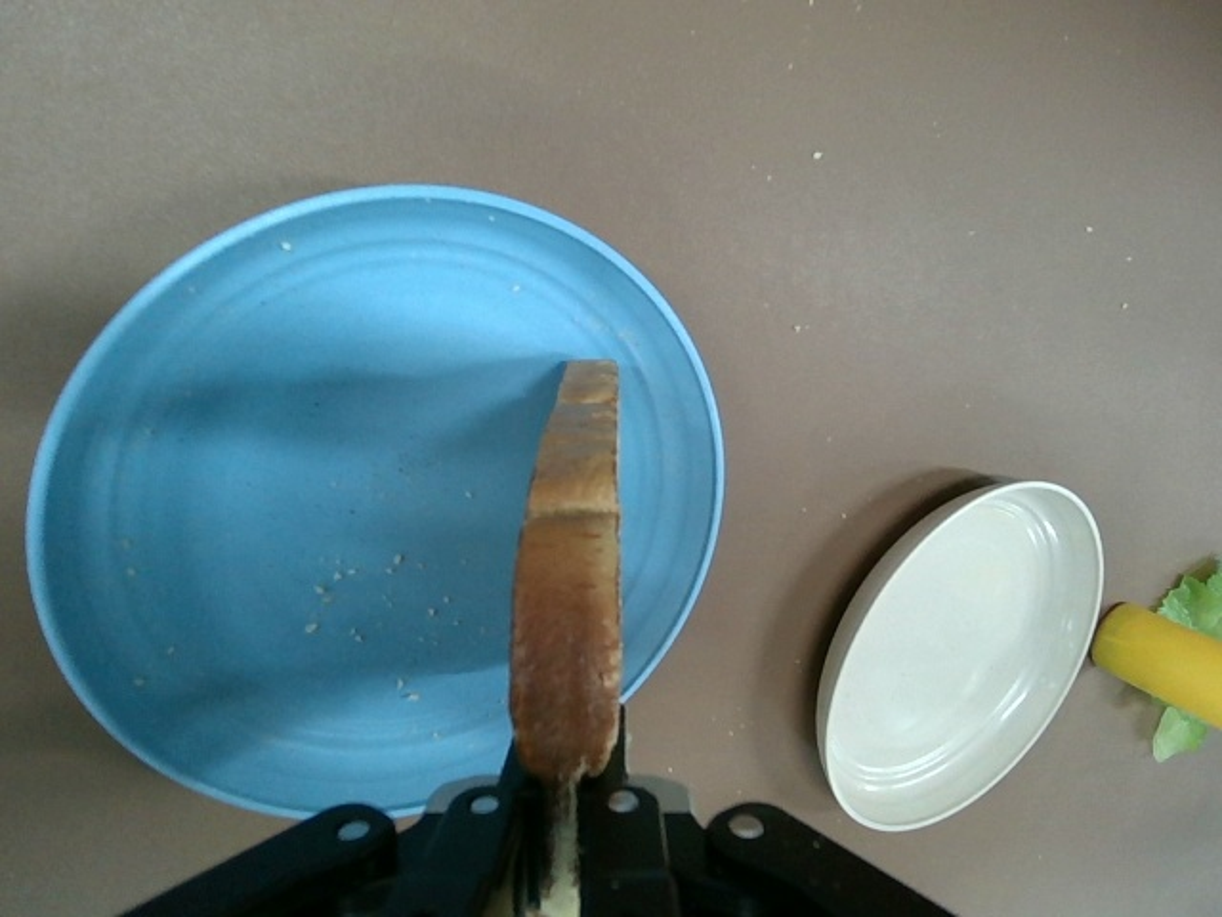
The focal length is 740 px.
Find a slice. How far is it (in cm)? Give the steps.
Pixel: (568, 593)
Opposite edges: (514, 572), (619, 572)
Size in the image = 619 − 514 = 105 px
True size ≈ 1.8 cm
Depth = focal length × true size / size in the image = 740 × 1.8 / 105 = 12.7 cm
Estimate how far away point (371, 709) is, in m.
0.249
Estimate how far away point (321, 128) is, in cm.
20.3
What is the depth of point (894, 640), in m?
0.387
